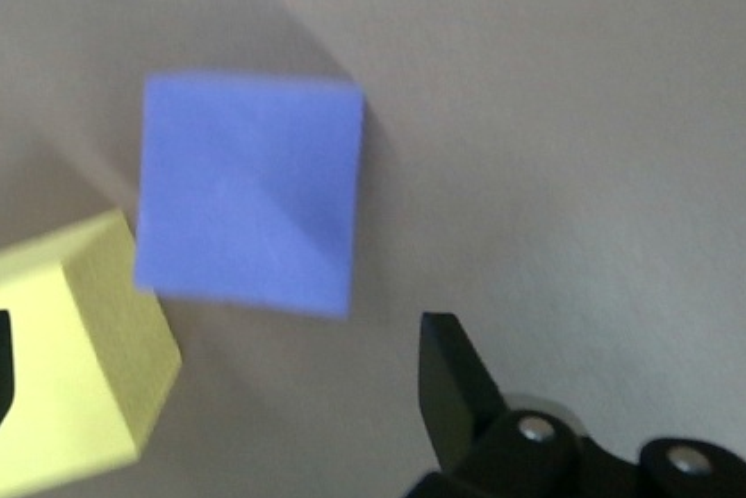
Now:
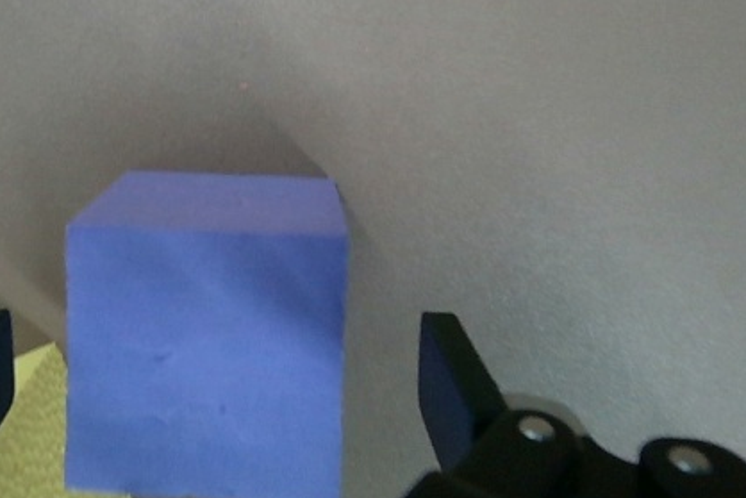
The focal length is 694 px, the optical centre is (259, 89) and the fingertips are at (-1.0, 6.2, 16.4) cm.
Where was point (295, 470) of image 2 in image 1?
[313, 281]
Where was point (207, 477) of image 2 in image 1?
[244, 282]
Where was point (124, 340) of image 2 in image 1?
[184, 171]
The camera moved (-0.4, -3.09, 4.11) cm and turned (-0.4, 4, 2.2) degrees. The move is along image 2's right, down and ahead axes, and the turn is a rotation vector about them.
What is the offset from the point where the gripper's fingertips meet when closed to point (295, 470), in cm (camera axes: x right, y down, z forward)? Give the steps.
In image 1: (313, 281)
Lens distortion: small
Corrected for the turn = (313, 281) rotated by (0.4, -4, -2.2) degrees = (272, 274)
Disparity in y = 274 − 470 = -196 px
Pixels from centre = 274 − 89 = 185 px
Depth = (focal length × move down − pixels from centre × move ahead) ÷ disparity = (694 × (-3.09) − 185 × 4.11) ÷ (-196) = (-2144.46 − 760.35) ÷ (-196) = -2904.81 ÷ (-196) = 14.8 cm
Right of the camera = (x − centre x) × depth ÷ focal length = (295 − 259) × 14.8 ÷ 694 = 0.8 cm
Down from the camera = (y − centre y) × depth ÷ focal length = (470 − 89) × 14.8 ÷ 694 = 8.1 cm
Offset = (right, down, depth) − fingertips = (0.8, 8.1, 14.8) − (-1.0, 6.2, 16.4) = (1.8, 1.9, -1.6) cm
Would closing now pinch that exact spot? no
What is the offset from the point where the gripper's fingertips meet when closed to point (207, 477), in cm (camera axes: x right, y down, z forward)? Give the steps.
In image 1: (244, 282)
Lens distortion: small
Corrected for the turn = (244, 282) rotated by (0.4, -4, -2.2) degrees = (203, 279)
Disparity in y = 279 − 477 = -198 px
Pixels from centre = 279 − 89 = 190 px
Depth = (focal length × move down − pixels from centre × move ahead) ÷ disparity = (694 × (-3.09) − 190 × 4.11) ÷ (-198) = (-2144.46 − 780.9) ÷ (-198) = -2925.36 ÷ (-198) = 14.8 cm
Right of the camera = (x − centre x) × depth ÷ focal length = (207 − 259) × 14.8 ÷ 694 = -1.1 cm
Down from the camera = (y − centre y) × depth ÷ focal length = (477 − 89) × 14.8 ÷ 694 = 8.3 cm
Offset = (right, down, depth) − fingertips = (-1.1, 8.3, 14.8) − (-1.0, 6.2, 16.4) = (-0.1, 2.1, -1.6) cm
Would closing now pinch that exact spot? no
